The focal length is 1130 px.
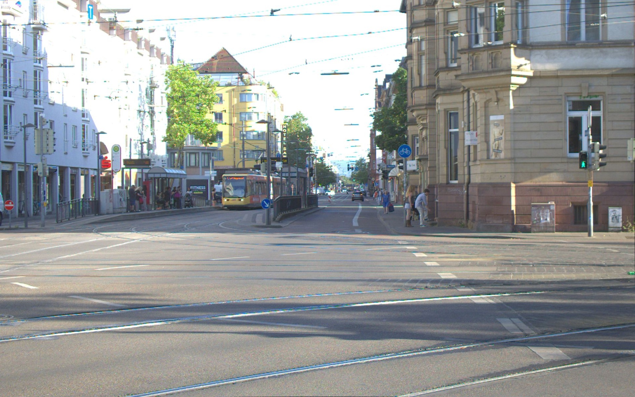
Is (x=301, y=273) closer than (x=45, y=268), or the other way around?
(x=301, y=273)

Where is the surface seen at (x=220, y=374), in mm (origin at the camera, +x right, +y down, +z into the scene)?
(-769, 1441, 9128)

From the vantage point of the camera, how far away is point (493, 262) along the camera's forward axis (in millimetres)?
22163

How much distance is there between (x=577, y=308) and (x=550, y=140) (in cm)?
2588

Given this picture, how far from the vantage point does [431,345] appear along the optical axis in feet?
35.1

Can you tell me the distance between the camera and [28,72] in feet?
235

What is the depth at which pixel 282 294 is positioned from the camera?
624 inches

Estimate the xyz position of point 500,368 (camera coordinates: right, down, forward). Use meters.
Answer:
(1.53, 1.43, 9.37)

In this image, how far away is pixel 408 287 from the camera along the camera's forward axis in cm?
1697

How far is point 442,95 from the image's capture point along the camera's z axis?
53.8m

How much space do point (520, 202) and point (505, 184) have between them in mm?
885

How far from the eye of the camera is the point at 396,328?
11.9m

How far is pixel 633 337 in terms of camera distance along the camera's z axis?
11.4 meters

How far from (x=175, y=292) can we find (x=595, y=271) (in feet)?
25.8

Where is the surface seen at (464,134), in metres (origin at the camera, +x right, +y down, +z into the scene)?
(6.38, -2.56, 48.60)

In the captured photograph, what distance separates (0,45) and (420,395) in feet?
202

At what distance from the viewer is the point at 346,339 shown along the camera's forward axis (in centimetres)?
1121

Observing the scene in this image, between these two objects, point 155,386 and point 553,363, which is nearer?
point 155,386

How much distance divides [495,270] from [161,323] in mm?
9065

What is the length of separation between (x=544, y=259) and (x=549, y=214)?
615 inches

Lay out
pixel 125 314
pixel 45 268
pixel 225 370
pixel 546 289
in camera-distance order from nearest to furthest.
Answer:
pixel 225 370 < pixel 125 314 < pixel 546 289 < pixel 45 268

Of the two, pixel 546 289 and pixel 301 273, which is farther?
pixel 301 273

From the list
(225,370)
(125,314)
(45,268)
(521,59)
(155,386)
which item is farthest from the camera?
(521,59)
